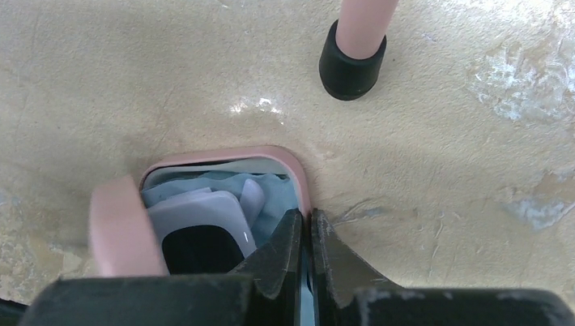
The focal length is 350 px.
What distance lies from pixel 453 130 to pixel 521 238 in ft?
0.181

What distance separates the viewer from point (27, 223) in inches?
7.47

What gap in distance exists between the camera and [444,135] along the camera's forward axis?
0.128m

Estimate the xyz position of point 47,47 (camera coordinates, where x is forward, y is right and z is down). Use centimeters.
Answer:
(15.0, -9.7, -4.7)

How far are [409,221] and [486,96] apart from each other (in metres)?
0.057

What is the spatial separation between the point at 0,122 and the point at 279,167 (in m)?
0.133

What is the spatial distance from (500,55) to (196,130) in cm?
11.7

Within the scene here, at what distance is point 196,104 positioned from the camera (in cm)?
14.5

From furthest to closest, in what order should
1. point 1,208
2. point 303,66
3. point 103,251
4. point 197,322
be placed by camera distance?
point 1,208
point 303,66
point 103,251
point 197,322

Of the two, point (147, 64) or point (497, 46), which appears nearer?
point (497, 46)

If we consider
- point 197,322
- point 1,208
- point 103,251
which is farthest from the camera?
point 1,208

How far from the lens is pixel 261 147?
14.4 centimetres

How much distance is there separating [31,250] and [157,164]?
0.105 m

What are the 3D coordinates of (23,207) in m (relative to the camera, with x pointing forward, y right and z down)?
(0.186, -0.135, 0.023)

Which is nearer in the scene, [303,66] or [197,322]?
[197,322]

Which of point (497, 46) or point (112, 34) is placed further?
point (112, 34)

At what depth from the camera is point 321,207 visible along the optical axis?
0.150 meters

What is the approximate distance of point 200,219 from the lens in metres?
0.136

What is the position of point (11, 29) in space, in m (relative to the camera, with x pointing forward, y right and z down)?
(0.150, -0.111, -0.054)

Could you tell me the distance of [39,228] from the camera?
0.621ft

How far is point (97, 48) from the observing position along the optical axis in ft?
0.476

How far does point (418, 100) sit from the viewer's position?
126 millimetres

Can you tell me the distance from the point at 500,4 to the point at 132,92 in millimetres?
139
